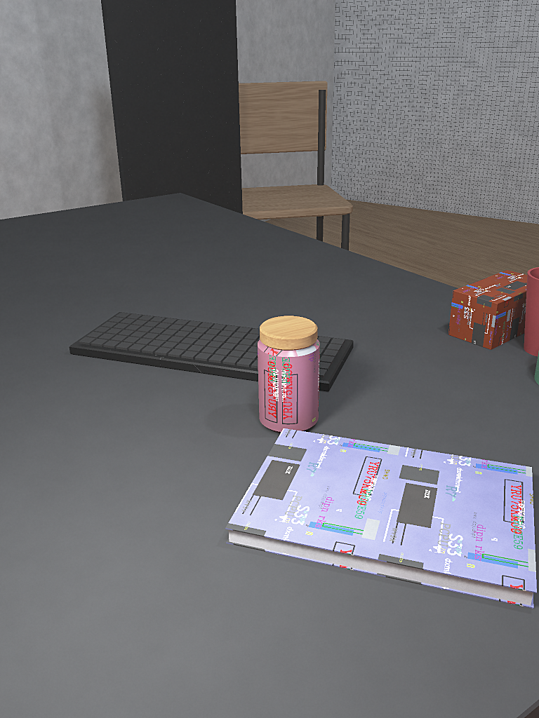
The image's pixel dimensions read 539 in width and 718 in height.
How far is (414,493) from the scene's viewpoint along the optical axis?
0.598 meters

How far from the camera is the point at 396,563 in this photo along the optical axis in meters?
0.520

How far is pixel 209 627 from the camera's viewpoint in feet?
1.594

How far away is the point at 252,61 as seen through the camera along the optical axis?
3629 millimetres

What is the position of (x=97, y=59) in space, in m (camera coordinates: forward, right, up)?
(2.811, -0.716, 1.243)

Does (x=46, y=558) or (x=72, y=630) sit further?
(x=46, y=558)

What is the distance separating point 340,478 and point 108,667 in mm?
258

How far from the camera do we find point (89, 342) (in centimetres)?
90.4

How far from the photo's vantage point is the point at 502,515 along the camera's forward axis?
1.866ft

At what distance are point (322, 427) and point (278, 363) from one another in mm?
99

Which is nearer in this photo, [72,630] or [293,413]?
[72,630]

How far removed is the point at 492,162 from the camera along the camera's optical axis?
395.1 cm

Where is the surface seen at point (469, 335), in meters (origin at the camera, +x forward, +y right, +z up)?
(0.923, 0.273, 0.032)

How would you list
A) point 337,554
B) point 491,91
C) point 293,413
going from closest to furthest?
1. point 337,554
2. point 293,413
3. point 491,91

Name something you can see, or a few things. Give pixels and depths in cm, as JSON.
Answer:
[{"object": "box", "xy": [490, 310], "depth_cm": 88.6}, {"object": "book", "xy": [394, 515], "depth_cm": 57.2}]

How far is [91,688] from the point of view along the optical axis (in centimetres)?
44.2

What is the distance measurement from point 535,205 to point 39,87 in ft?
9.006

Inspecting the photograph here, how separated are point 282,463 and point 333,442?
0.063 meters
